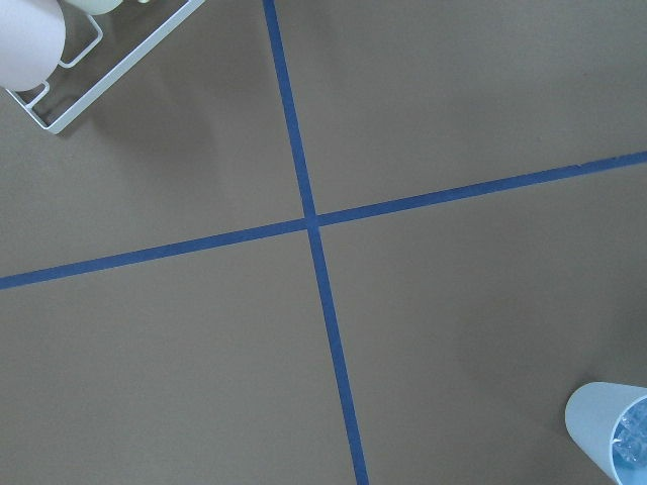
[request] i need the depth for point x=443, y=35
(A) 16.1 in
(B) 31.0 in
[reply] A
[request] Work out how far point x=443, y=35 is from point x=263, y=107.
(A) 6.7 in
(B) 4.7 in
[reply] A
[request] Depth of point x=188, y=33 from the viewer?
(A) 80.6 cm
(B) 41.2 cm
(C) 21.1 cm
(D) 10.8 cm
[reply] B
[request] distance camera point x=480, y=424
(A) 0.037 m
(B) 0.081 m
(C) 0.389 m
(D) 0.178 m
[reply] C
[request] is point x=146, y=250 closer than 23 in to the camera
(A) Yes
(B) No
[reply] A
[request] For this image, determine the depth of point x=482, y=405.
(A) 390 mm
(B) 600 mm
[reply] A
